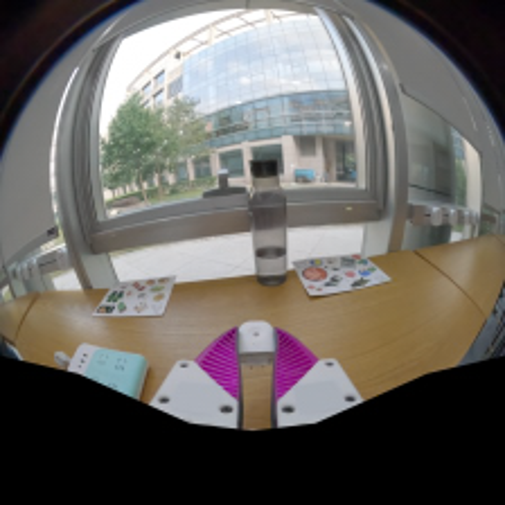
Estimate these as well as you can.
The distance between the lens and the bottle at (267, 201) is 349 mm.
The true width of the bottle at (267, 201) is 64 mm.
